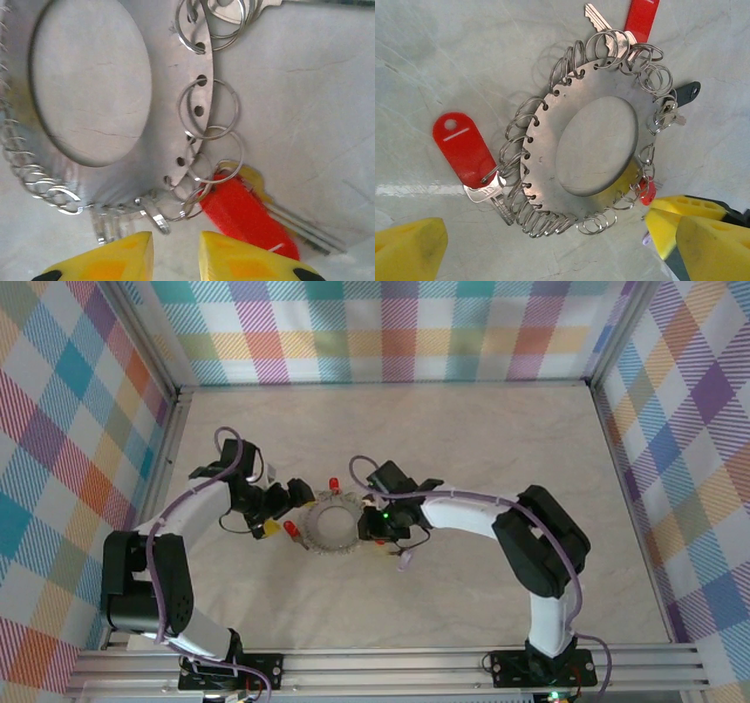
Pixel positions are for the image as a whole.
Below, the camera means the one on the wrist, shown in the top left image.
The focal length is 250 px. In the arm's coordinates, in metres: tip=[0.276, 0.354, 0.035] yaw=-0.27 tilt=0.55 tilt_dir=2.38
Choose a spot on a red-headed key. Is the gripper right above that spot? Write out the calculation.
Red-headed key: pixel (243, 216)
Where the gripper would land: (198, 219)
Gap right in the picture ~ 0.021 m
Gap up in the picture ~ 0.008 m
Picture right, in the arm's axes = (cos(yaw), sin(yaw)) = (cos(-0.27), sin(-0.27)) = (0.964, -0.267)
Picture up, in the arm's axes = (-sin(yaw), cos(yaw)) = (0.267, 0.964)
Move = gap right * picture right + gap up * picture up = 0.021 * (0.964, -0.267) + 0.008 * (0.267, 0.964) = (0.022, 0.002) m
Goal = tip + move = (0.276, 0.354) + (0.022, 0.002) = (0.298, 0.356) m
Length of the move = sqrt(0.022**2 + 0.002**2) = 0.022 m
Lined up (within 0.02 m)? 0.022 >= 0.02, so no
